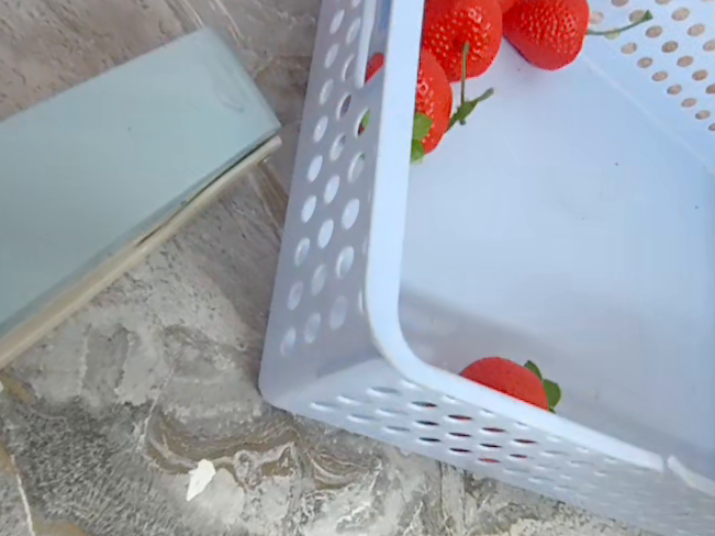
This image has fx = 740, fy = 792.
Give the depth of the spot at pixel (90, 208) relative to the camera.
16.7 cm
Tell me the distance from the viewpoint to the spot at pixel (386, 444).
26.8 cm
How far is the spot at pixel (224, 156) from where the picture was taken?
20.1 cm
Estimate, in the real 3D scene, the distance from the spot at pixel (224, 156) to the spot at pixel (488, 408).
9.3 cm
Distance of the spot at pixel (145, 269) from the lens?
23.3 cm
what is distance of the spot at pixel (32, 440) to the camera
19.9 cm
